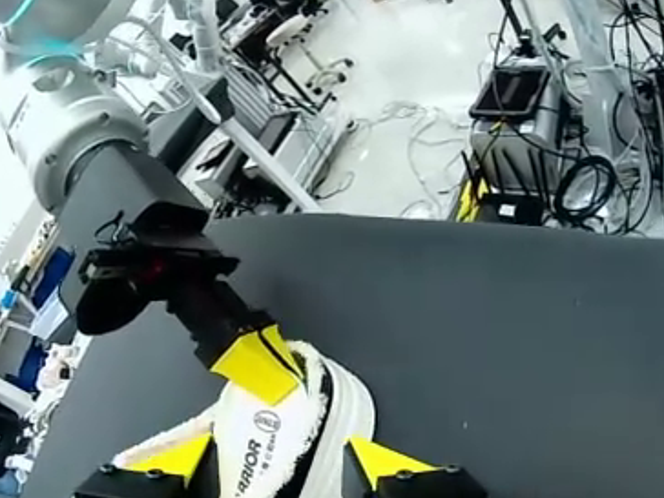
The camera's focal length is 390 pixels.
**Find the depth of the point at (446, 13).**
246.5 cm or so.

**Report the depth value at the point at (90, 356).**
It's 54.1 cm away.

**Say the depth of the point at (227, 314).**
Roughly 18.9 cm from the viewpoint.

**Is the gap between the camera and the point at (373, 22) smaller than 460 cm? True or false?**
True

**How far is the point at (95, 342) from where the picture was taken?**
That's 55.6 cm.

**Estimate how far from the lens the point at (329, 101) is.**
250.7 cm or so.

